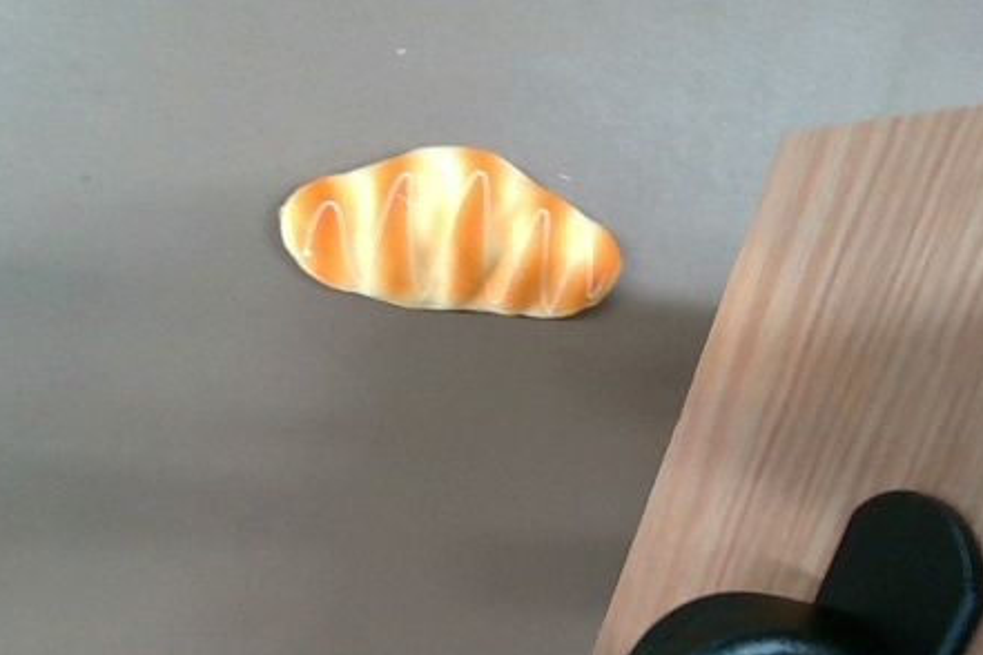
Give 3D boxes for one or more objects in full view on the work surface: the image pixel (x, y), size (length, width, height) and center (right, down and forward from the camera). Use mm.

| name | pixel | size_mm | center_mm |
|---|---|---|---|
| orange toy bread | [449, 228] | [130, 59, 38] | [-15, -38, 348] |

